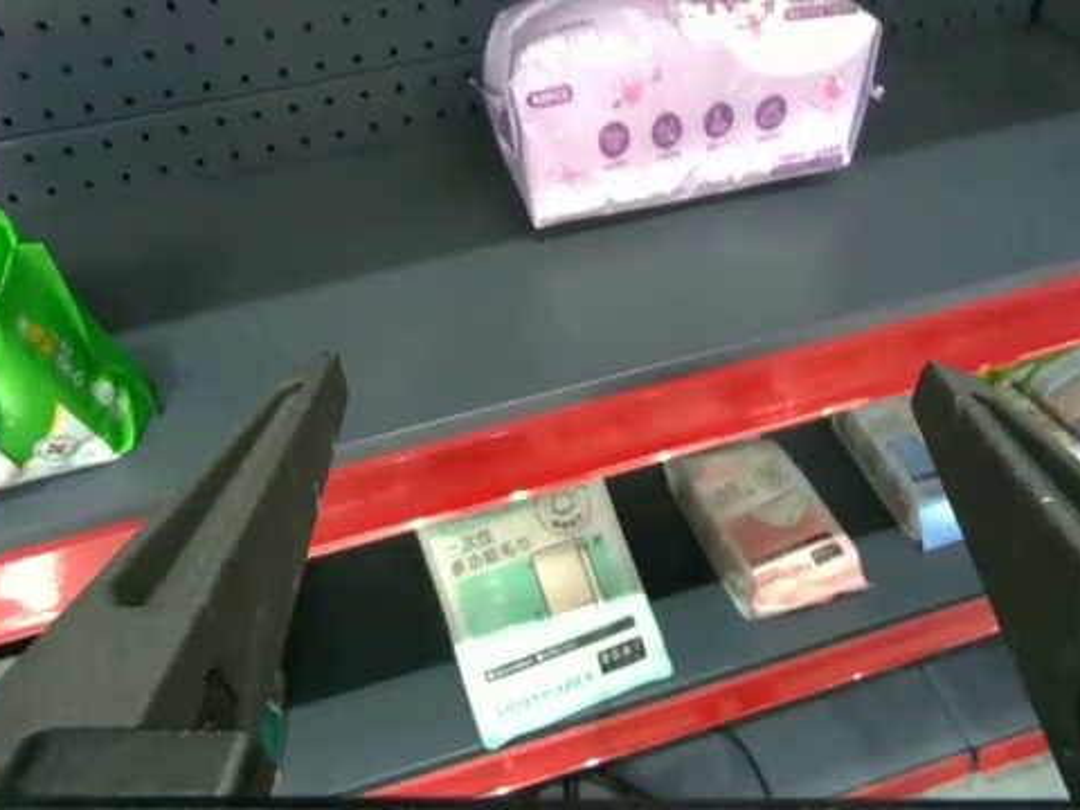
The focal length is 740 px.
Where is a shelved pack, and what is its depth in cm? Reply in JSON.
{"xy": [532, 565], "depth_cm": 68.1}
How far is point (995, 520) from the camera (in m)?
0.104
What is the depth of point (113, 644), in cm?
7.5
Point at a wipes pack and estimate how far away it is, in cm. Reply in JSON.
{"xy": [7, 401], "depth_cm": 32.0}
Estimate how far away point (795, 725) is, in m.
1.033
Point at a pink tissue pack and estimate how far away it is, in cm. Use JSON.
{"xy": [667, 100], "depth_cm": 40.6}
